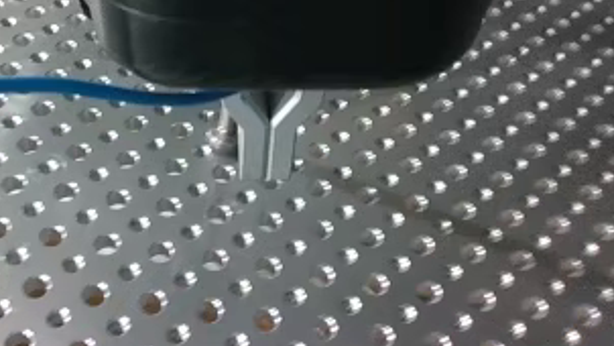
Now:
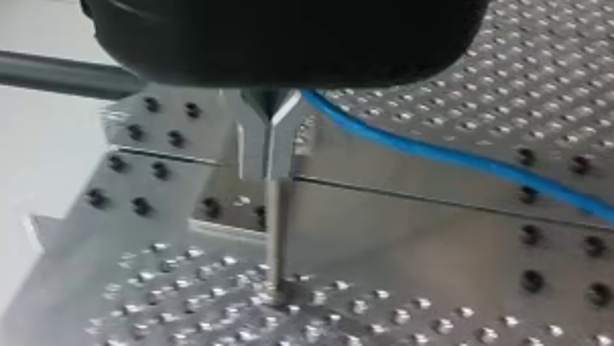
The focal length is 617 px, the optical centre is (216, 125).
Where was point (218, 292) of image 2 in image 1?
out of view
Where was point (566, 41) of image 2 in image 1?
out of view
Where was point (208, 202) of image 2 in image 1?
out of view
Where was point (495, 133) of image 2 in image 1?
out of view
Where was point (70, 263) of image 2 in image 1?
out of view
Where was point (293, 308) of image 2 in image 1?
out of view
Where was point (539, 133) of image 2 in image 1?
out of view
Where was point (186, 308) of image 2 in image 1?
out of view
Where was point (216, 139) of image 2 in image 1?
out of view
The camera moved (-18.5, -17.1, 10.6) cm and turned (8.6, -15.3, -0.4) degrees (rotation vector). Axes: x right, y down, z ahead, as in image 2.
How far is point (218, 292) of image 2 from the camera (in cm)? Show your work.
In image 1: out of view, so can't triangulate
Depth: about 31.9 cm
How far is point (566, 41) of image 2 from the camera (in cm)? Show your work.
In image 1: out of view, so can't triangulate
Depth: about 45.6 cm
